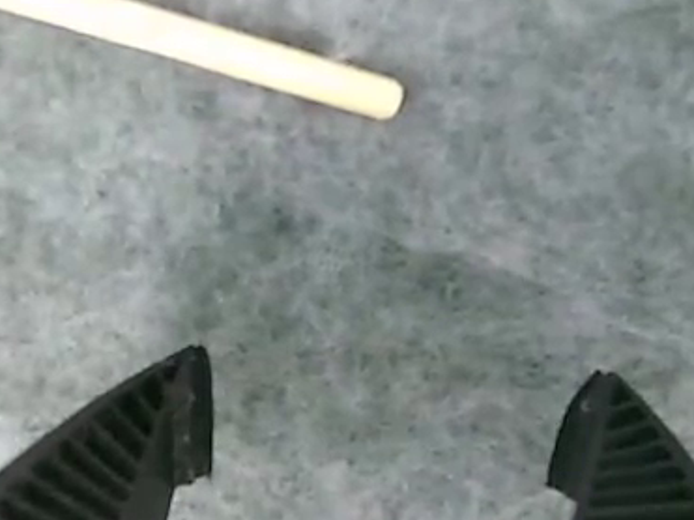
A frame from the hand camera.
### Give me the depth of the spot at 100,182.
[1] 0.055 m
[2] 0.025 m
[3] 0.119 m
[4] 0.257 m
3

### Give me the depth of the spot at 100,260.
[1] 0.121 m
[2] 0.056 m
1

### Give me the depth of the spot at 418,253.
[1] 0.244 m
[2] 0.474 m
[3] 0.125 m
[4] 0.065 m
3

